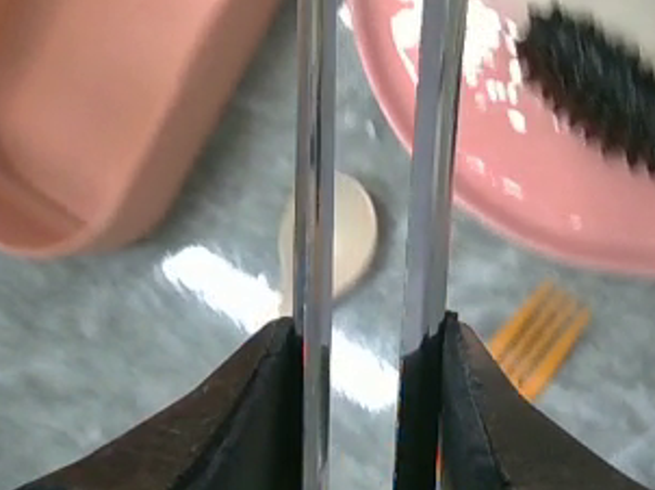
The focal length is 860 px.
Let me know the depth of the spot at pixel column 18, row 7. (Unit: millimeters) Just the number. 336
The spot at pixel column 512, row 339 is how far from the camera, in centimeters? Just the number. 28.4
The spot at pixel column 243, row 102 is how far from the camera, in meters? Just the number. 0.318
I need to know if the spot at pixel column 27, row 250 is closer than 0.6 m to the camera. yes
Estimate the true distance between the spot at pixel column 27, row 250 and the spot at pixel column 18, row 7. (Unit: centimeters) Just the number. 10.3
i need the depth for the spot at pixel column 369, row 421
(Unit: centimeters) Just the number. 30.3
